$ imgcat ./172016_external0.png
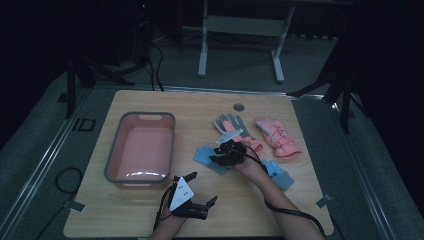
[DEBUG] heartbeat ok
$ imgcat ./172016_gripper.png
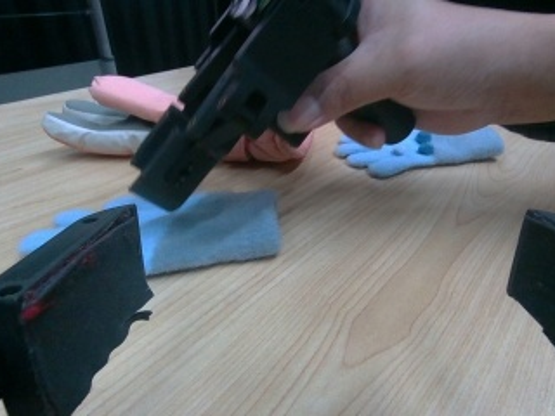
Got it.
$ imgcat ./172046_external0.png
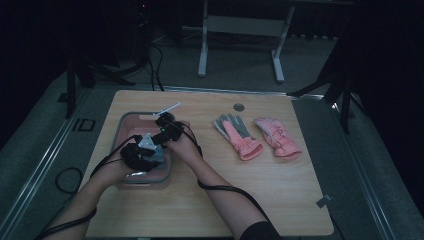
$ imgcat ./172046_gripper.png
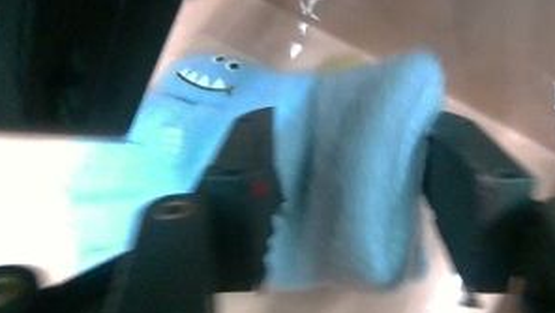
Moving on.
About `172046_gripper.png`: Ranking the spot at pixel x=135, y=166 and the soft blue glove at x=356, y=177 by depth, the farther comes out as the spot at pixel x=135, y=166.
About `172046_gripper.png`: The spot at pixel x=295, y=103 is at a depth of 4.4 inches.
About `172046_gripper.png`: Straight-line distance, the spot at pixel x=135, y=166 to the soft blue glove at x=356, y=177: 3.2 inches.
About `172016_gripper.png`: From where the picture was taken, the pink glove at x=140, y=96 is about 11.1 inches away.
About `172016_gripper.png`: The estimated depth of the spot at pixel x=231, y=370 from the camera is 5.7 inches.
